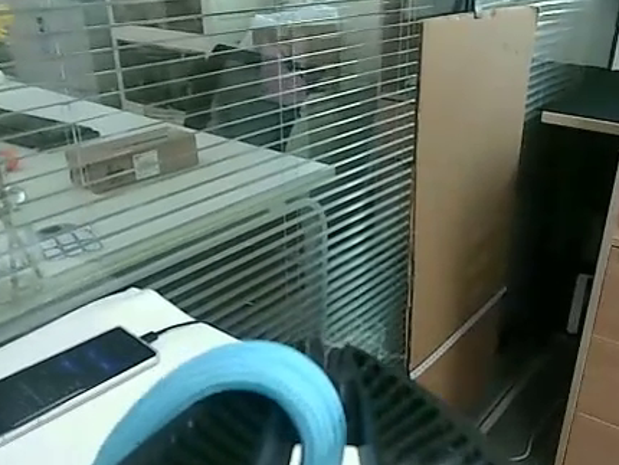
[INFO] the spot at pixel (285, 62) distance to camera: 92.4 centimeters
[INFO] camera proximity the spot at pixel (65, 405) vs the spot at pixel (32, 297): the spot at pixel (65, 405)
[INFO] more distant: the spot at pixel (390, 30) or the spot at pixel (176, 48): the spot at pixel (390, 30)
